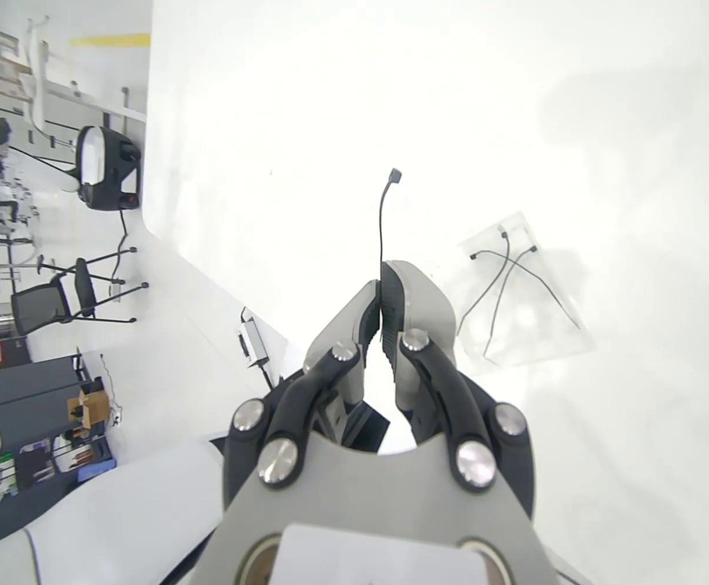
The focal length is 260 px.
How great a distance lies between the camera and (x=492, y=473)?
5.3 cm

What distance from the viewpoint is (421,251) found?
9.20 inches

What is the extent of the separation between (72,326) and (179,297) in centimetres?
366.5

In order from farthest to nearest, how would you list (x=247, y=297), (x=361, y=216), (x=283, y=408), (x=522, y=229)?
1. (x=247, y=297)
2. (x=361, y=216)
3. (x=522, y=229)
4. (x=283, y=408)

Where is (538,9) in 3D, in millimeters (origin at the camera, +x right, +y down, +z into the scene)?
(128, -197, 157)

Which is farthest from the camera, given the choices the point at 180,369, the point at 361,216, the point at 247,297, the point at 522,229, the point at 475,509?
the point at 180,369

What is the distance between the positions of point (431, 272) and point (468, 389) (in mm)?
168

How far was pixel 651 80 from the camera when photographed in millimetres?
128

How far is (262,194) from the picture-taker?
0.371 metres

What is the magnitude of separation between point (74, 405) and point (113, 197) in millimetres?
2794

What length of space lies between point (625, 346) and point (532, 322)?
0.052 meters

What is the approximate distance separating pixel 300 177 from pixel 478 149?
8.32 inches

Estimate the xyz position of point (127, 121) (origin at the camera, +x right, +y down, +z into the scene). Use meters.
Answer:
(-2.050, -1.569, 2.498)

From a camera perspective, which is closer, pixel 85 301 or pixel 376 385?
pixel 376 385

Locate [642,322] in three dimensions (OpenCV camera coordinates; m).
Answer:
(0.180, 0.018, 0.146)

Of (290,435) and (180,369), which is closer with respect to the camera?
(290,435)

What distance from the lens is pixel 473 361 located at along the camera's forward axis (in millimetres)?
215

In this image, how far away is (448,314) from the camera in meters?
0.096

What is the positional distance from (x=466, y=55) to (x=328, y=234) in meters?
0.204

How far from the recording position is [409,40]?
0.708 ft

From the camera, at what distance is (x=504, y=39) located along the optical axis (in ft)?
0.563

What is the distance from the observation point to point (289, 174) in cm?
33.3

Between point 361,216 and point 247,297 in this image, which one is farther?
point 247,297
